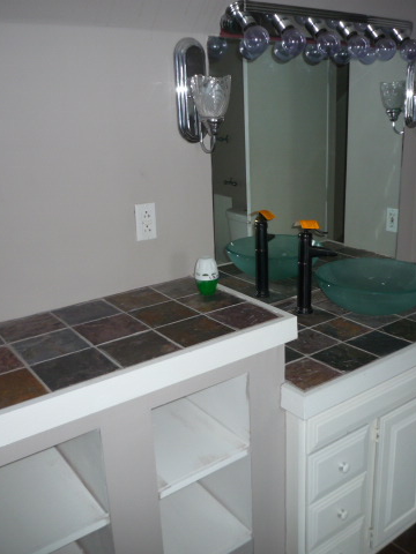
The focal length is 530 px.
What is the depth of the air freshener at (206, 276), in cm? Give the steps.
Opposite edges: (206, 257), (206, 296)
Real span ~ 12.2 cm
Span in the image = 296 - 257 = 39 px
Depth = focal length * real span / span in the image = 530 * 12.2 / 39 = 165.8 cm
